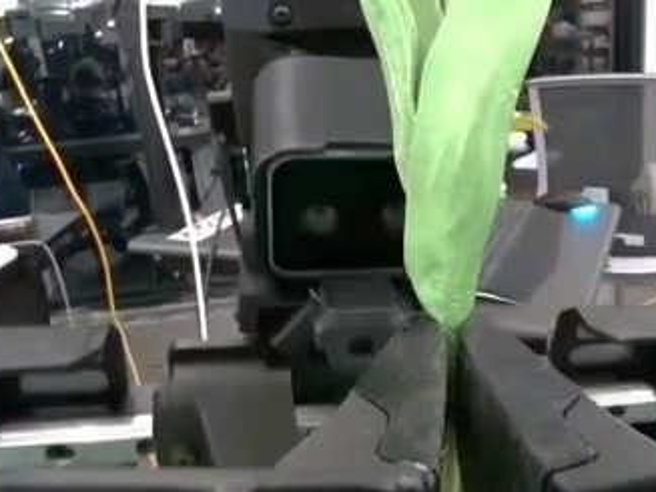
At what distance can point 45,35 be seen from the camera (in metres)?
3.244

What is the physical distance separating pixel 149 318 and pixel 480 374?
326.0 cm

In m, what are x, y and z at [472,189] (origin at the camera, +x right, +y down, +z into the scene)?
(0.021, -0.008, 0.094)

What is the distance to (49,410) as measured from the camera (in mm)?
157

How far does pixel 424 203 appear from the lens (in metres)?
0.097

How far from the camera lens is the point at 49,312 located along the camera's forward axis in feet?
7.244

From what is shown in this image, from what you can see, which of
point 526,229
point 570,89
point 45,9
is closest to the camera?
point 526,229

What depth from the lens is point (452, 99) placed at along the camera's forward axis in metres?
0.091

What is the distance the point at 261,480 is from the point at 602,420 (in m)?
0.042

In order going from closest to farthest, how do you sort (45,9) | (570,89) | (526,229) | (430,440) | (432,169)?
(430,440) < (432,169) < (526,229) < (570,89) < (45,9)

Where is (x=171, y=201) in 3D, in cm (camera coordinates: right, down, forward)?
(-27.0, -7.8, 117.0)

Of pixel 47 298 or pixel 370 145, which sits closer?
pixel 370 145

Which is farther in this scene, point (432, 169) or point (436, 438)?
point (432, 169)

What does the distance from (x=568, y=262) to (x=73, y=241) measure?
5.962 ft

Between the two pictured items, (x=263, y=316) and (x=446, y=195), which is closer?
(x=446, y=195)

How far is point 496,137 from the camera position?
0.092 meters

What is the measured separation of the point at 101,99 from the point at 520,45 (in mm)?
3507

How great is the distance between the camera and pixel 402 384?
0.075m

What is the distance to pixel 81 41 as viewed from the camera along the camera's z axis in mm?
3257

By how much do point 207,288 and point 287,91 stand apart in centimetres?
91.2

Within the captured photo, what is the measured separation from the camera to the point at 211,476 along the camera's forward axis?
37 mm

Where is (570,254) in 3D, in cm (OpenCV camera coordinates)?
(41.1, 1.4, 106.6)
